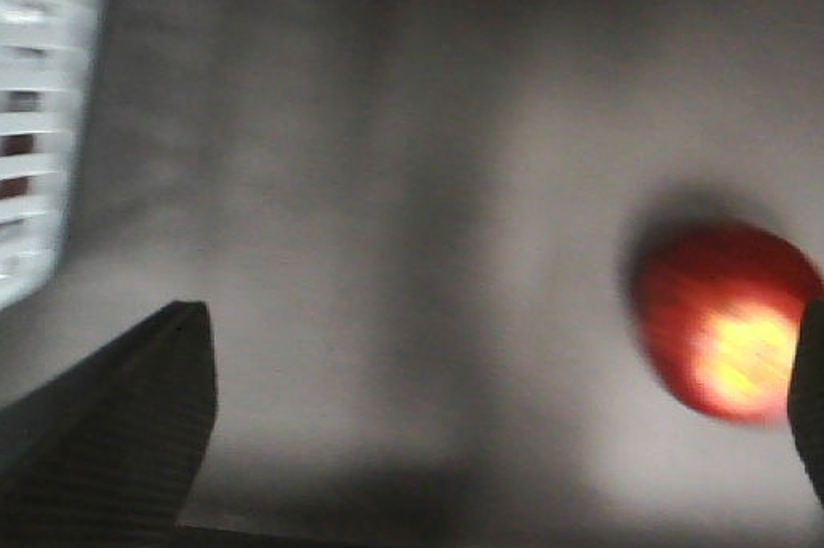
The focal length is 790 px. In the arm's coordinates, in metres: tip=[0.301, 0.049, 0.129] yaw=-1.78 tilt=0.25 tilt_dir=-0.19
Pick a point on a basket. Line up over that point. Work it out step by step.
Basket: pixel (44, 42)
Spot straight below the gripper: (500, 172)
Gap right in the picture ≈ -0.163 m
Gap up in the picture ≈ 0.050 m
Picture right, in the arm's axes = (cos(yaw), sin(yaw)) = (cos(-1.78), sin(-1.78)) = (-0.208, -0.978)
Picture up, in the arm's axes = (-sin(yaw), cos(yaw)) = (0.978, -0.208)
Move = gap right · picture right + gap up · picture up = -0.163 · (-0.208, -0.978) + 0.050 · (0.978, -0.208) = (0.083, 0.149) m
Target = tip + move = (0.301, 0.049) + (0.083, 0.149) = (0.384, 0.198) m
Distance to move = √(0.083² + 0.149²) = 0.171 m
Already lined up (within 0.02 m)? 0.171 ≥ 0.02, so no
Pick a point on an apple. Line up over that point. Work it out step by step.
Apple: pixel (730, 325)
Spot straight below the gripper: (500, 172)
Gap right in the picture ≈ 0.081 m
Gap up in the picture ≈ -0.042 m
Picture right, in the arm's axes = (cos(yaw), sin(yaw)) = (cos(-1.78), sin(-1.78)) = (-0.208, -0.978)
Picture up, in the arm's axes = (-sin(yaw), cos(yaw)) = (0.978, -0.208)
Move = gap right · picture right + gap up · picture up = 0.081 · (-0.208, -0.978) + (-0.042) · (0.978, -0.208) = (-0.058, -0.070) m
Target = tip + move = (0.301, 0.049) + (-0.058, -0.070) = (0.243, -0.021) m
Distance to move = √((-0.058)² + (-0.070)²) = 0.091 m
Already lined up (within 0.02 m)? 0.091 ≥ 0.02, so no
